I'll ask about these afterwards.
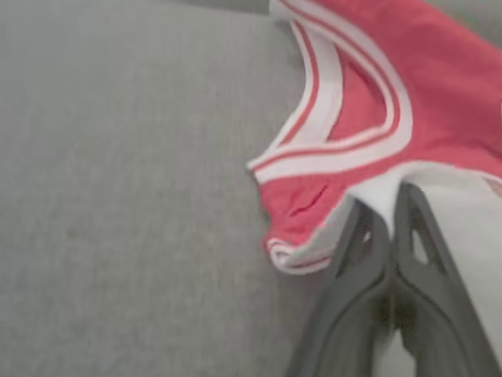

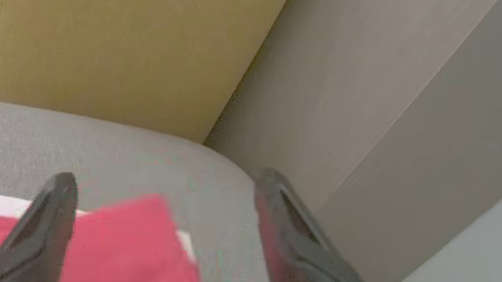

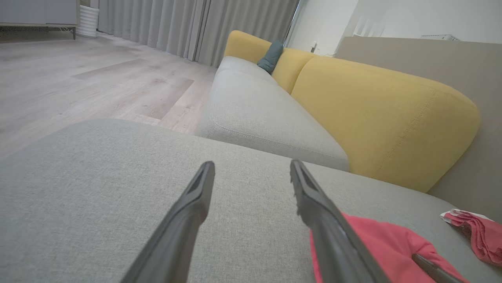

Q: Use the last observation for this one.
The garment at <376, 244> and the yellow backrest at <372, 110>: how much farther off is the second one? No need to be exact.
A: Roughly 0.49 m.
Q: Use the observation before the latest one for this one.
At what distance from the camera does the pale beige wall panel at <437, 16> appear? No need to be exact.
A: Estimated at 0.37 m.
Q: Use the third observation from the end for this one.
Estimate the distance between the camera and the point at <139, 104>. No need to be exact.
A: Somewhere near 0.26 m.
